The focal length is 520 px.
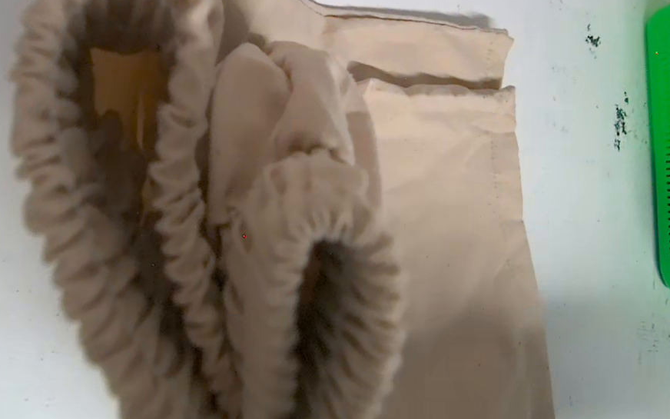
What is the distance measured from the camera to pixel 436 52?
422 millimetres

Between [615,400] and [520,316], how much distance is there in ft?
0.594

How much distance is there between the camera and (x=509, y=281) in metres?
0.472

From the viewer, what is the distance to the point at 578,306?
55.6 cm

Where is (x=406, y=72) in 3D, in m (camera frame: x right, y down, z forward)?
(0.053, -0.100, 0.404)

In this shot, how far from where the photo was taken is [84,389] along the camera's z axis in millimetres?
269

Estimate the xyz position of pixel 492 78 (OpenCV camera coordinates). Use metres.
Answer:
(0.133, -0.109, 0.464)

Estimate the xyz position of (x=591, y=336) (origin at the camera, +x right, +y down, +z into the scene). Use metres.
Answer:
(0.235, 0.105, 0.566)

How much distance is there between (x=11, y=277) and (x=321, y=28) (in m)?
0.238

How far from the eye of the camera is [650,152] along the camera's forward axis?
0.653m

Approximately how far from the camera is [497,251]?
0.465 m

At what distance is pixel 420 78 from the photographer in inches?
16.25

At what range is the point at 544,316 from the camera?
520 millimetres

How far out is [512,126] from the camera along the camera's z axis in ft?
1.574

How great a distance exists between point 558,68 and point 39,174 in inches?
21.94
